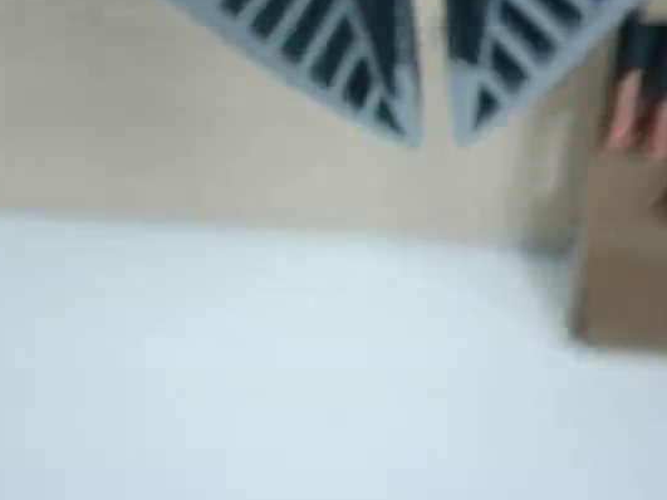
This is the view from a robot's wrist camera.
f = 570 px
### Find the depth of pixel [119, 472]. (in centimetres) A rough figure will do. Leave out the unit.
42

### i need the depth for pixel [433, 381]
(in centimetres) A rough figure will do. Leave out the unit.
46

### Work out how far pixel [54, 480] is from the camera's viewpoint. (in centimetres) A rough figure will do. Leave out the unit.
42

